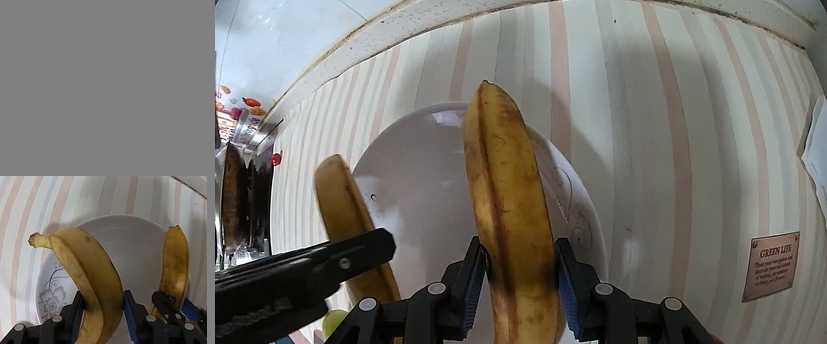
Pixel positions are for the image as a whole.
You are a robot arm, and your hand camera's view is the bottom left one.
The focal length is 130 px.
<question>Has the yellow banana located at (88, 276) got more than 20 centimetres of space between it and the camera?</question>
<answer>No</answer>
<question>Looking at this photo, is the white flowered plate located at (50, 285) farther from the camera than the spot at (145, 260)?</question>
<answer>No</answer>
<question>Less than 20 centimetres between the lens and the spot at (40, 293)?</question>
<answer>Yes</answer>
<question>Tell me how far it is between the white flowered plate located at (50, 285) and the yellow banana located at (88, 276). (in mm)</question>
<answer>About 71 millimetres</answer>
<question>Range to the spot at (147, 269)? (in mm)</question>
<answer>About 168 millimetres</answer>
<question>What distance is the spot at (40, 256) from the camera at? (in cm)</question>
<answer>About 15.0 centimetres</answer>
